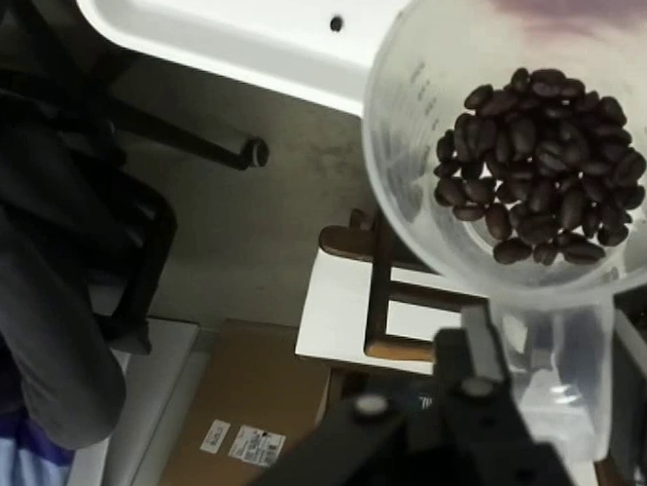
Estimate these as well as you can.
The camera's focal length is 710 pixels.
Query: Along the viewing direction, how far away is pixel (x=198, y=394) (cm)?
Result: 246
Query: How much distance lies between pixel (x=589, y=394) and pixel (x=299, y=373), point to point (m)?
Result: 2.31
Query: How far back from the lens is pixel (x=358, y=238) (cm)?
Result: 123
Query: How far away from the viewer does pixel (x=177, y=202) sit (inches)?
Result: 78
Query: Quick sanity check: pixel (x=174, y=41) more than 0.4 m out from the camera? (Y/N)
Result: Y
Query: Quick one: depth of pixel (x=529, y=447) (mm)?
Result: 101
